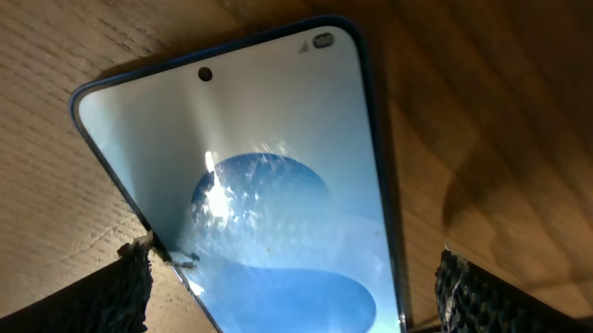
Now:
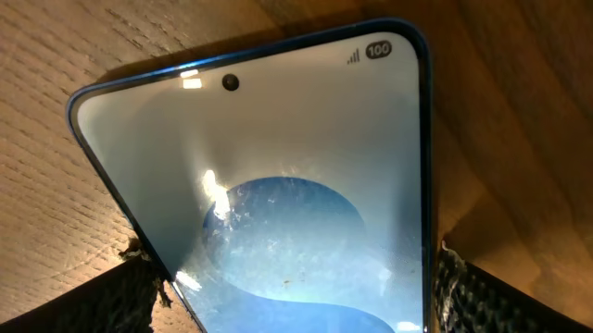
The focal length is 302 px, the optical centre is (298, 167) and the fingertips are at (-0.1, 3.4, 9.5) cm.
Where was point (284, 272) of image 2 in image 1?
[266, 241]
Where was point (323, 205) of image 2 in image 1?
[293, 177]
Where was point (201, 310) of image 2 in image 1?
[196, 281]
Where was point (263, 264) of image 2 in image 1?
[247, 234]
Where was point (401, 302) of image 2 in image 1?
[371, 263]
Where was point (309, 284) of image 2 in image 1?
[288, 251]
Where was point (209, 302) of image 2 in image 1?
[202, 273]
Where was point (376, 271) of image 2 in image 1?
[346, 236]
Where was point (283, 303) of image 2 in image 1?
[267, 270]
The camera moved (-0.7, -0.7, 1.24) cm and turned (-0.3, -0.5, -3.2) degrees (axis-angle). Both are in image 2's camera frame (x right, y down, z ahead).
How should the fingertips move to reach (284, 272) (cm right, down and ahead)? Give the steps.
Same point in image 1: (266, 241)
Lens distortion: small
Without the rotation = (266, 241) rotated by (0.3, 0.5, 3.2) degrees = (265, 237)
Disparity in y = 237 - 272 = -35 px
Pixels from centre = 237 - 167 = 70 px
Depth = (focal length * move down - pixels from centre * move ahead) / disparity = (302 * (-0.7) - 70 * 1.24) / (-35) = (-211.4 - 86.8) / (-35) = -298.2 / (-35) = 8.5 cm
Right of the camera = (x - centre x) * depth / focal length = (284 - 298) * 8.5 / 302 = -0.4 cm
Down from the camera = (y - centre y) * depth / focal length = (272 - 167) * 8.5 / 302 = 3.0 cm
From the fingertips = (right, down, depth) - fingertips = (-0.4, 3.0, 8.5) - (-0.1, 3.4, 9.5) = (-0.3, -0.4, -1.0) cm
If I closed now, would that point be between the fingertips? yes
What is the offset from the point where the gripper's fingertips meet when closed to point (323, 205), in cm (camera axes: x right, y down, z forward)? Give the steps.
Same point in image 1: (293, 177)
Lens distortion: small
Without the rotation = (293, 177) rotated by (0.3, 0.5, 3.2) degrees = (295, 175)
Disparity in y = 175 - 205 = -30 px
Pixels from centre = 175 - 167 = 8 px
Depth = (focal length * move down - pixels from centre * move ahead) / disparity = (302 * (-0.7) - 8 * 1.24) / (-30) = (-211.4 - 9.92) / (-30) = -221.32 / (-30) = 7.4 cm
Right of the camera = (x - centre x) * depth / focal length = (323 - 298) * 7.4 / 302 = 0.6 cm
Down from the camera = (y - centre y) * depth / focal length = (205 - 167) * 7.4 / 302 = 0.9 cm
From the fingertips = (right, down, depth) - fingertips = (0.6, 0.9, 7.4) - (-0.1, 3.4, 9.5) = (0.7, -2.5, -2.1) cm
If I closed now, would that point be between the fingertips? no
